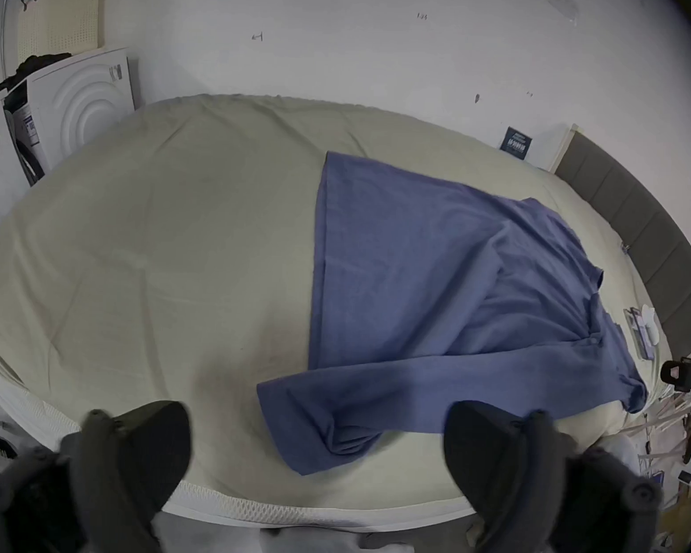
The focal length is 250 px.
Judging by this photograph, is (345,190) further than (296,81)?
No

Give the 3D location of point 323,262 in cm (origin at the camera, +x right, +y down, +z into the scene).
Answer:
(-2.3, -1.5, 26.6)

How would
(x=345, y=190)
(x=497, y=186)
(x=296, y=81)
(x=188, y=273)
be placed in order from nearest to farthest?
(x=188, y=273)
(x=345, y=190)
(x=497, y=186)
(x=296, y=81)

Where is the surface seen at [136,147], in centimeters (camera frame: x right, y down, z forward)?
(-47.3, -31.2, 39.5)

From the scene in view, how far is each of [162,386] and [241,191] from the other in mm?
271

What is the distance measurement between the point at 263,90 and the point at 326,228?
98.7 cm

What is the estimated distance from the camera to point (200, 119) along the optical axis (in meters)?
0.522

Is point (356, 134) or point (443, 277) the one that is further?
point (356, 134)

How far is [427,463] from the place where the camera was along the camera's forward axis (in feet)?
0.523

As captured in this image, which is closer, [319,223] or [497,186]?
[319,223]

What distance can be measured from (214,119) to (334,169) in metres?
0.437

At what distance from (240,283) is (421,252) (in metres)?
0.214

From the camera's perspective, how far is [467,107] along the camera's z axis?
918 mm

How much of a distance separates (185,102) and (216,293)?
0.964 metres

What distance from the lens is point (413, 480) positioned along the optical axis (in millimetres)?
149

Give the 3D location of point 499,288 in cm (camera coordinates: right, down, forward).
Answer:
(19.6, 1.4, 28.4)

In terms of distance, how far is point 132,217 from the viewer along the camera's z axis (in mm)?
255

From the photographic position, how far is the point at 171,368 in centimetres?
16.2

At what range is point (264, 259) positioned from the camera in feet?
0.829

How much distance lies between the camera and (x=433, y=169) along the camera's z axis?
0.498 m

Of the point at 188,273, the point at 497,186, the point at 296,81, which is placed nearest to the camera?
the point at 188,273

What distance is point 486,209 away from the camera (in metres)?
0.408

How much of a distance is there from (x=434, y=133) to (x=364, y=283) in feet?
2.564
